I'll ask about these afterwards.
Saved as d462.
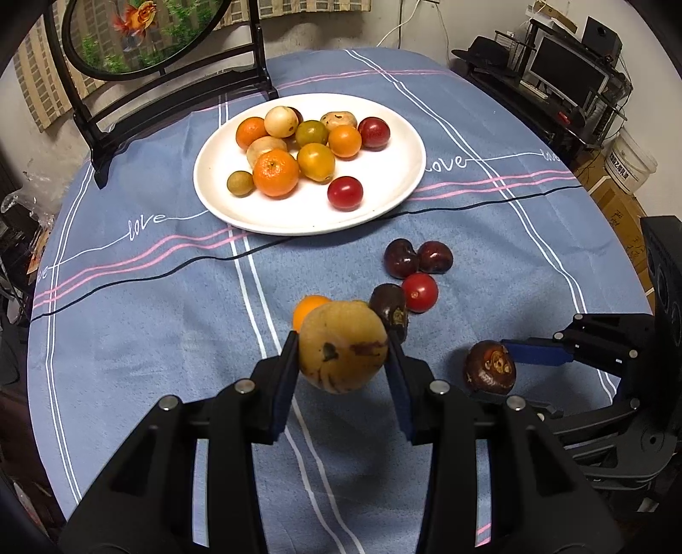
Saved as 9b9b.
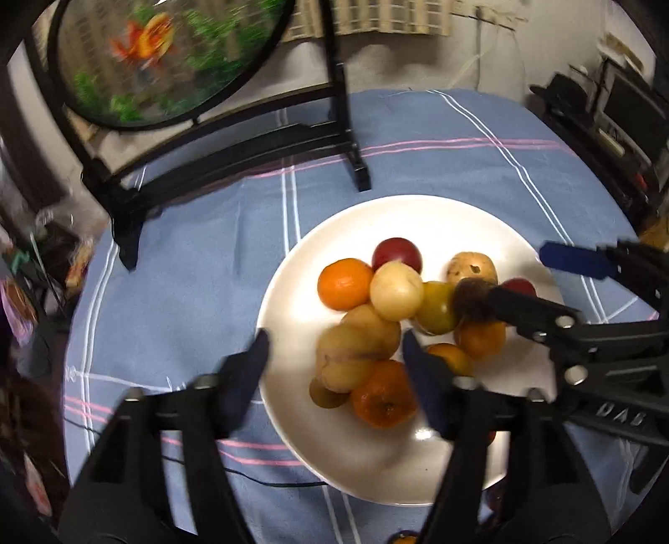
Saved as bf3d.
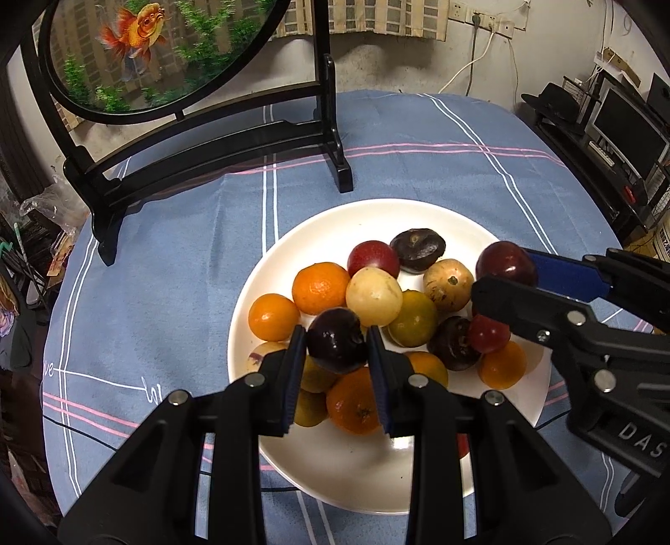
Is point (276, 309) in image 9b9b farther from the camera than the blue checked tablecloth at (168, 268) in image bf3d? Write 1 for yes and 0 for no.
0
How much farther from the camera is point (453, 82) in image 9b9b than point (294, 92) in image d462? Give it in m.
0.351 metres
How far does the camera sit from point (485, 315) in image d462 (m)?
0.201 metres
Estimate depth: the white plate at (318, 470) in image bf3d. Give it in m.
0.131 metres
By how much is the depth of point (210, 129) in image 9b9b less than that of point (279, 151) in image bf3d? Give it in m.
0.054 metres
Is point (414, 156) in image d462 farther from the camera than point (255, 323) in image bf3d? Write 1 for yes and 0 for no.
1
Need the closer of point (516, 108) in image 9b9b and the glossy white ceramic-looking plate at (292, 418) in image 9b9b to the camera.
the glossy white ceramic-looking plate at (292, 418) in image 9b9b
